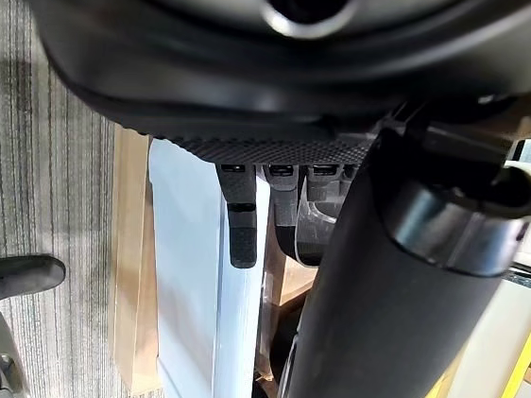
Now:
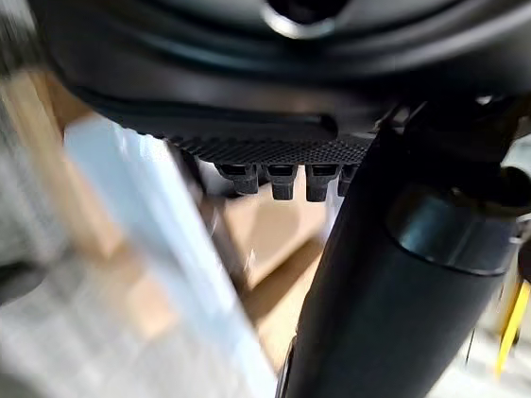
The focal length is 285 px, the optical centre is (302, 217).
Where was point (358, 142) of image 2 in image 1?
on the gripper
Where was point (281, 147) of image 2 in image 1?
on the gripper
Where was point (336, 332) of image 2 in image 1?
on the gripper
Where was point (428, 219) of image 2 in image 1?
on the gripper
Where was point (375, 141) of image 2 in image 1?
on the gripper
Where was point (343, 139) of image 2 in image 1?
on the gripper
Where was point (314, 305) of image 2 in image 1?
on the gripper
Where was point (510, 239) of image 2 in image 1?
on the gripper
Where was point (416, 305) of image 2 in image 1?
on the gripper
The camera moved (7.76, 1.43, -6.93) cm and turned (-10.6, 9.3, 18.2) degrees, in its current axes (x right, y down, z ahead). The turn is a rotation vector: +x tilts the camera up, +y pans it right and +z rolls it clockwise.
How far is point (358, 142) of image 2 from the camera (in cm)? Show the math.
Same point in image 1: it moves with the camera, so can't triangulate
Estimated depth ≈ 8.0 cm
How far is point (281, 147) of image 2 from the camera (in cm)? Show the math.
Same point in image 1: it moves with the camera, so can't triangulate
Estimated depth ≈ 8.3 cm
